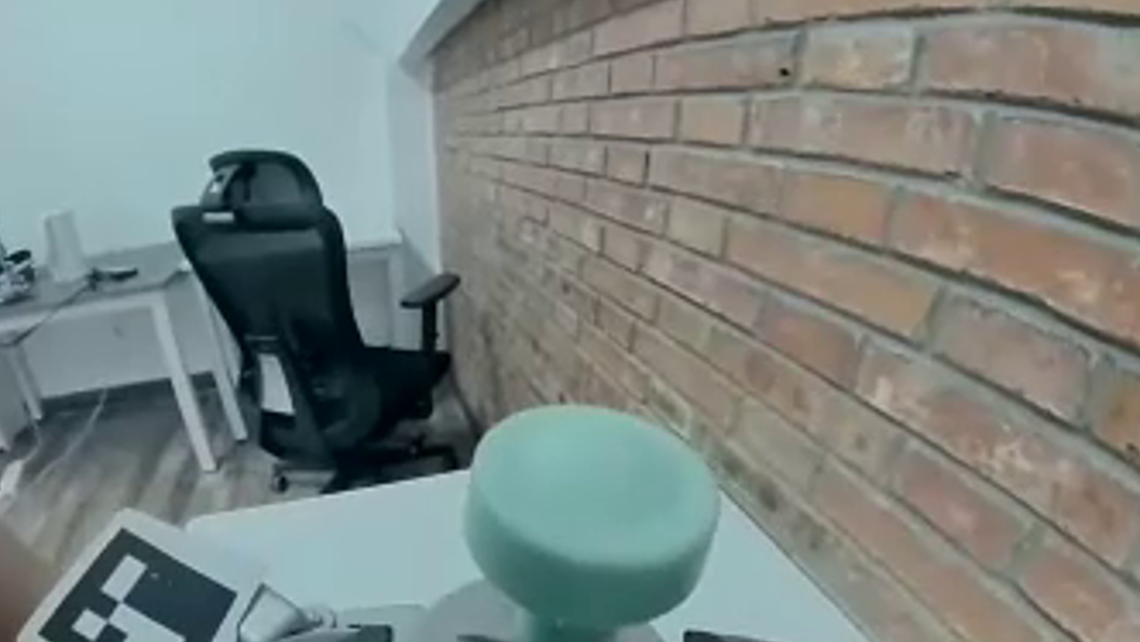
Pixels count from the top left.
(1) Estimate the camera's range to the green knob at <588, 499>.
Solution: Roughly 6.6 cm from the viewpoint.
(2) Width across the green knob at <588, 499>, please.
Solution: Around 3.4 cm, I'd say.
